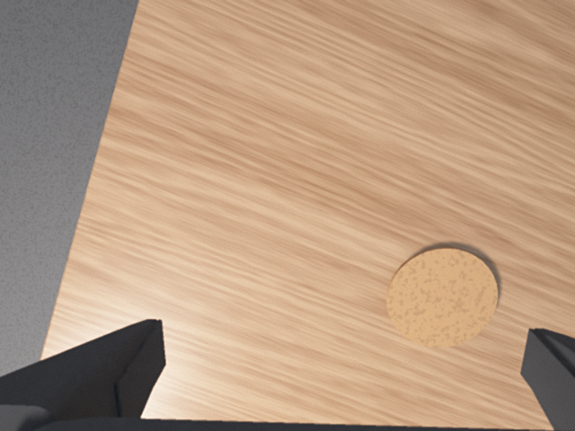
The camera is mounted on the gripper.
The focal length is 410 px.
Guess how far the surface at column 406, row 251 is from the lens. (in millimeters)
321mm.
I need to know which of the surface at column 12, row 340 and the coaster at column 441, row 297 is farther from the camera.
The surface at column 12, row 340.
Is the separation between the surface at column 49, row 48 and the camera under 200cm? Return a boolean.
True
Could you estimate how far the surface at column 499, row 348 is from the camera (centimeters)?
33.9cm.
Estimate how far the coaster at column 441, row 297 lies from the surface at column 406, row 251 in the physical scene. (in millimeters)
48mm.
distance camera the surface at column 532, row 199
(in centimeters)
30.3cm.
